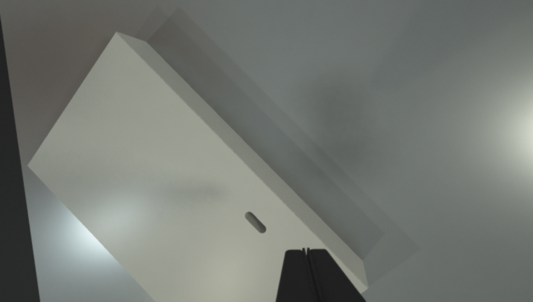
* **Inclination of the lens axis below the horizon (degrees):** 74°
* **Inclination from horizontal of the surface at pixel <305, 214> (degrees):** 90°
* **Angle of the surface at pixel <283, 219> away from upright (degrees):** 90°
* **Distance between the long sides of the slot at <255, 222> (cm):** 0.6 centimeters
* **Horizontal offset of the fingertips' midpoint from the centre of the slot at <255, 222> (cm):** 3.8 centimeters
